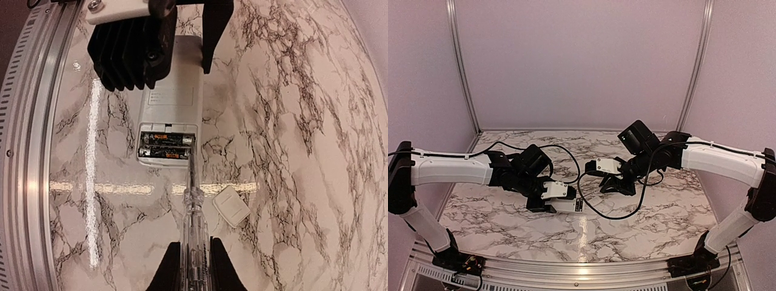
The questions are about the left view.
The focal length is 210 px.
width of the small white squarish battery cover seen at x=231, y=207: 3 cm
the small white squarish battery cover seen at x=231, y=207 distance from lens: 26 cm
